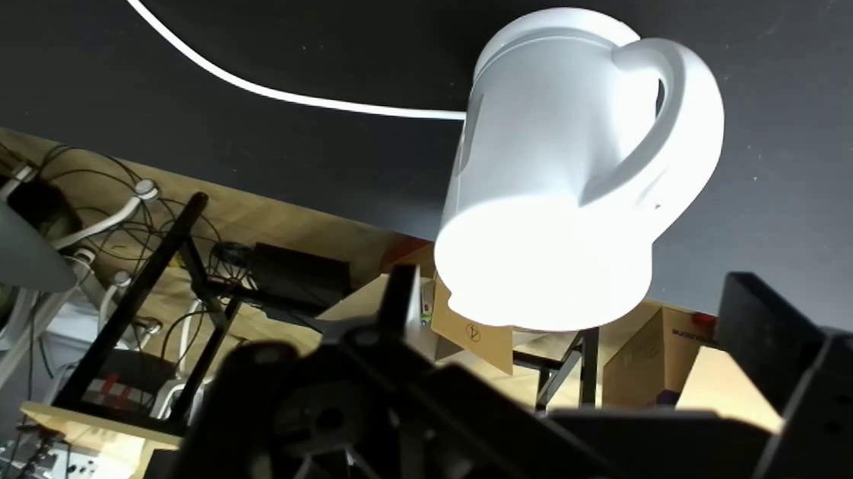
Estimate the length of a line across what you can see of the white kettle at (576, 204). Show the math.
True size: about 21.1 cm
Edge pixels: (548, 329), (618, 21)
Apparent size = sqrt((618 - 548)^2 + (329 - 21)^2) = 316 px
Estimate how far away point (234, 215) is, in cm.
209.0
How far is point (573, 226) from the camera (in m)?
0.277
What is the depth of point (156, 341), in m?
2.840
